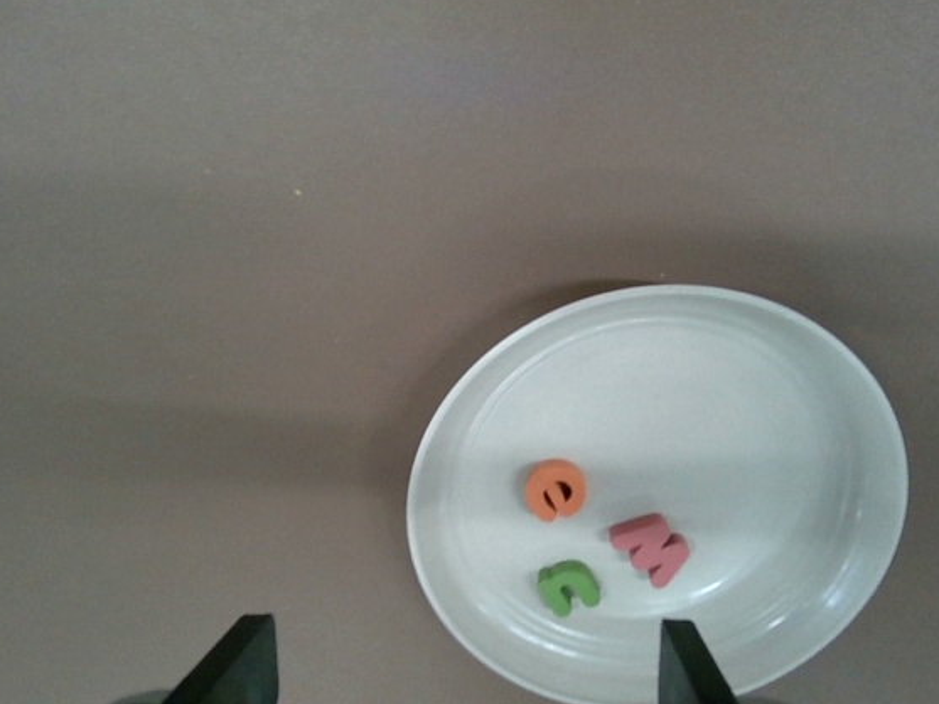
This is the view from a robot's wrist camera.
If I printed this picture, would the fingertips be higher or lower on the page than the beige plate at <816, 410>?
lower
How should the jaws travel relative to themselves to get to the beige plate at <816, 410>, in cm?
13.0 centimetres right, then 4.3 centimetres up, then 9.7 centimetres forward
